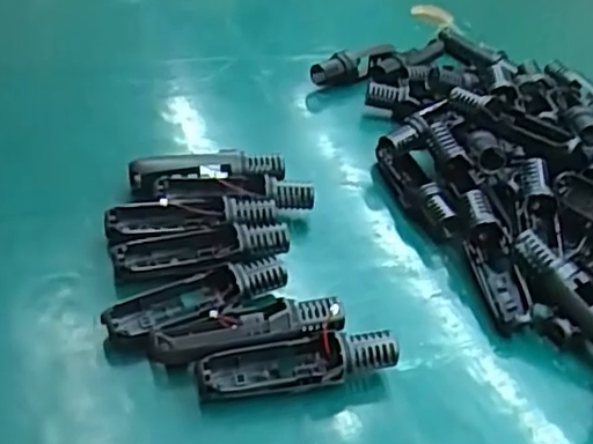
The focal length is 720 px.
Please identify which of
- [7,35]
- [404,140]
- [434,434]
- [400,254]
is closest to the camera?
[434,434]

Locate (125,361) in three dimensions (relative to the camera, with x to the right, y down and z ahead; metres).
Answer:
(-0.106, 0.086, 0.445)

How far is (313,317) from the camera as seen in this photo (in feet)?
1.52

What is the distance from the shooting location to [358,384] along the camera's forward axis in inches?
17.82

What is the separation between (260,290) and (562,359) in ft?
0.69

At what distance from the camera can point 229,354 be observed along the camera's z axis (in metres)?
0.43

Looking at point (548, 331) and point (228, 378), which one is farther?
point (548, 331)

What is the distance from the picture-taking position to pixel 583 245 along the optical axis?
56.3 centimetres

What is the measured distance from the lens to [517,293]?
20.79 inches

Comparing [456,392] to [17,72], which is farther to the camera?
[17,72]

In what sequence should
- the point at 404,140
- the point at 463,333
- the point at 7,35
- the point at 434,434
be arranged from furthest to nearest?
the point at 7,35 > the point at 404,140 > the point at 463,333 > the point at 434,434

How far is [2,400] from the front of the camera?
40.7cm

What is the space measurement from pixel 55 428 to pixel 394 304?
0.24 m

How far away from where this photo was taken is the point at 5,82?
56.72 inches

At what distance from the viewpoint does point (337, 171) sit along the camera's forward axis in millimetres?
628

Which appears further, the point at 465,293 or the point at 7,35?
the point at 7,35

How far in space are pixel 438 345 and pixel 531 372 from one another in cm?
6.4

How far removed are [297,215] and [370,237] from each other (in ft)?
0.20

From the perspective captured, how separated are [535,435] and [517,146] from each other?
27.6 centimetres

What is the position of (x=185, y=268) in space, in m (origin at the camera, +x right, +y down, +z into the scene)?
(-0.075, 0.032, 0.487)

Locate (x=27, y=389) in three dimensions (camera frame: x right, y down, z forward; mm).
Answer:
(-154, 95, 410)

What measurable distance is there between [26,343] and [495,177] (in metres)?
0.39

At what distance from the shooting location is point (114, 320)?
43.8cm
